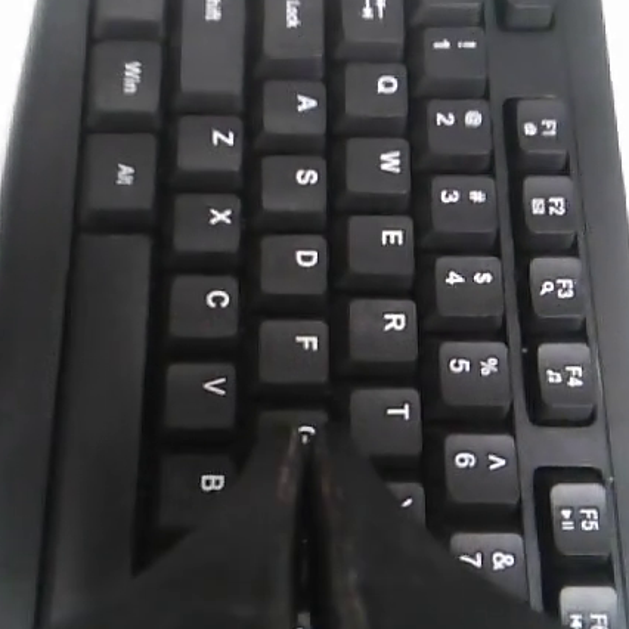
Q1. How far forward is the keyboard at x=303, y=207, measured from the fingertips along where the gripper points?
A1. about 58mm

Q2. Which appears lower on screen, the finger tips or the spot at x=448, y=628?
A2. the spot at x=448, y=628

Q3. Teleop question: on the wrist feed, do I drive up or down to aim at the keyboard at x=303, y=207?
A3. up

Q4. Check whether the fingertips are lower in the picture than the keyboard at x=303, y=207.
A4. yes

